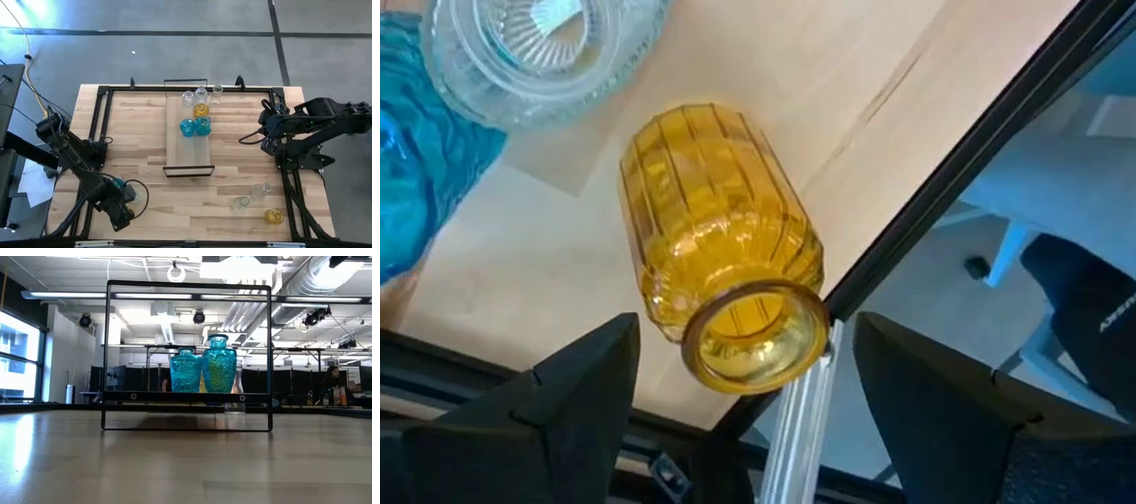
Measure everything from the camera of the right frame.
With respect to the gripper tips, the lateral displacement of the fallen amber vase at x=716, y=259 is 9 millimetres left.
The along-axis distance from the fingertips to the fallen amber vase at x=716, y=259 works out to 10 millimetres.
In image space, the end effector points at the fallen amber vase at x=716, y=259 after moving up.
